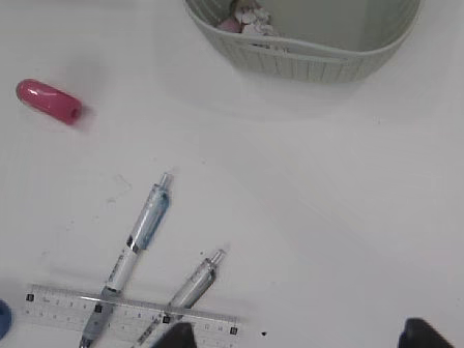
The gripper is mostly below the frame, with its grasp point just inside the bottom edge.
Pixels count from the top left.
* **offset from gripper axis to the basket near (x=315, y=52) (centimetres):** 1.7 right, 4.3 up
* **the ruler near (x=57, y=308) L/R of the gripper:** left
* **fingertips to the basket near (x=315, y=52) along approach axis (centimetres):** 22.8
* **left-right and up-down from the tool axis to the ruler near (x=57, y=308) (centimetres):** 17.1 left, 13.5 down
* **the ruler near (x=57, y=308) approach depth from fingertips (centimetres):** 22.3
